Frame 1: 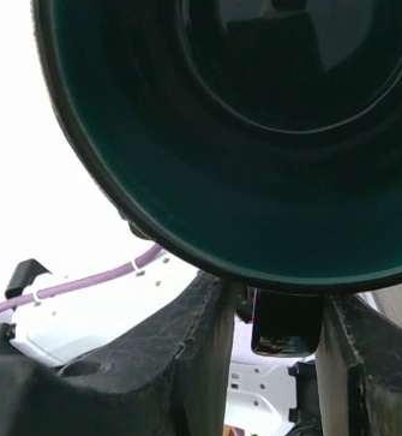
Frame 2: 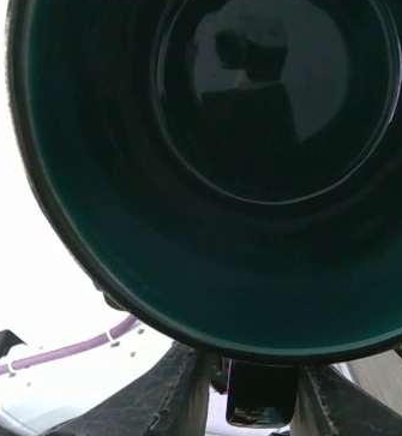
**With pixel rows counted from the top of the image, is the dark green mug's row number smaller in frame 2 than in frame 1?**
no

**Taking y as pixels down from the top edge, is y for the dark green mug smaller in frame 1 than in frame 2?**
yes

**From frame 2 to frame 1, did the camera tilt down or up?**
down

